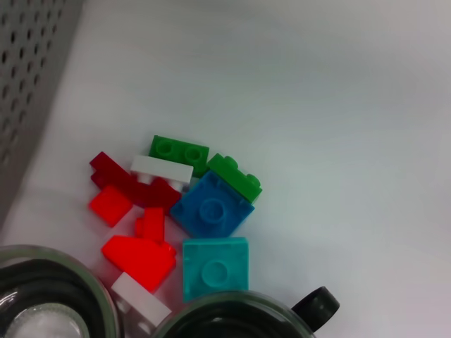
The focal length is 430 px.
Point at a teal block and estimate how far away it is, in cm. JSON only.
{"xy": [216, 267], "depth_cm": 20.5}
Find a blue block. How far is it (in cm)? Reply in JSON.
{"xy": [212, 205], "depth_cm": 22.4}
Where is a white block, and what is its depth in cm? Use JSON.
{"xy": [161, 170], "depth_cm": 22.3}
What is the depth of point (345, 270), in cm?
22.6
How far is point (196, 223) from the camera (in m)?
0.220
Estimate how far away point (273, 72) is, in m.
0.267
